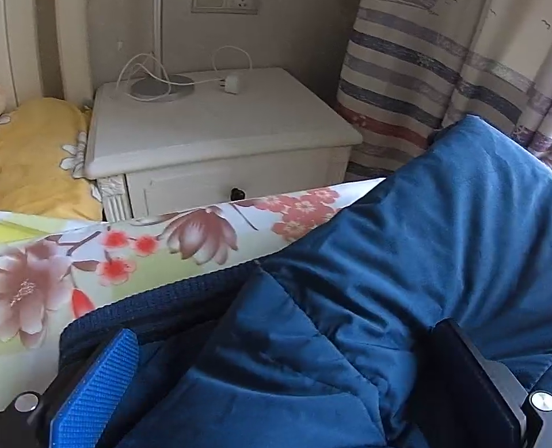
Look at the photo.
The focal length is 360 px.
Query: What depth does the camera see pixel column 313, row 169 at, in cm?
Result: ~72.8 centimeters
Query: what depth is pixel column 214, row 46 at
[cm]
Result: ~85.8 centimeters
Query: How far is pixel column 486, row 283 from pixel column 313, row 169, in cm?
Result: ~62.0 centimeters
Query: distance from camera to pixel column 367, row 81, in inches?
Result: ~29.2 inches
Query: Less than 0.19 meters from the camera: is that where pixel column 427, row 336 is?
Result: Yes
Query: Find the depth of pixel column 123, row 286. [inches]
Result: ~7.8 inches
